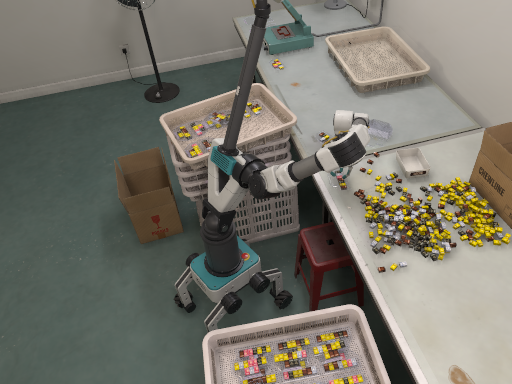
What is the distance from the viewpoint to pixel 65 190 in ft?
10.71

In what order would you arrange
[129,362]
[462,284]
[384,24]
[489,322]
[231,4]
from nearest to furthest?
1. [489,322]
2. [462,284]
3. [129,362]
4. [384,24]
5. [231,4]

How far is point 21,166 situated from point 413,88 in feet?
9.59

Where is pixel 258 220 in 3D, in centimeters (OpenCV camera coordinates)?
(1.5, 17.0, 266.5)

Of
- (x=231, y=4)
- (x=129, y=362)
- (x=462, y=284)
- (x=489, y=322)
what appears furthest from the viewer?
(x=231, y=4)

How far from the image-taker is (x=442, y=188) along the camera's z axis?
75.51 inches

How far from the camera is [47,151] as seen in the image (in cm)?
362.2

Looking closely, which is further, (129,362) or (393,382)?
(129,362)

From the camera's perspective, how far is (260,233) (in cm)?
274.5

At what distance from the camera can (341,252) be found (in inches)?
84.44

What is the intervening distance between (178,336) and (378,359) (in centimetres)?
119.8

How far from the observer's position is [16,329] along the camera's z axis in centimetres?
247.2

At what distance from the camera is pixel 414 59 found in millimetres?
2598

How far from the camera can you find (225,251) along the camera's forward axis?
2.02m

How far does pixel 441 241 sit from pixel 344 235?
369mm

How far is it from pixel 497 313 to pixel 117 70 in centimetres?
384.4

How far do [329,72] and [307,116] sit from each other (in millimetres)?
467

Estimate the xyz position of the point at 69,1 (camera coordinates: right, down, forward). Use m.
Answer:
(-1.575, -1.609, 3.784)

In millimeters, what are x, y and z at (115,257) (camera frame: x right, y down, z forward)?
(-871, 406, 2778)

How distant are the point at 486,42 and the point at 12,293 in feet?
9.47

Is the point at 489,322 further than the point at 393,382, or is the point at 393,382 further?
the point at 393,382

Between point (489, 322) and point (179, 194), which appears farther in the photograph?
point (179, 194)

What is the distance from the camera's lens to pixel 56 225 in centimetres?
301.8
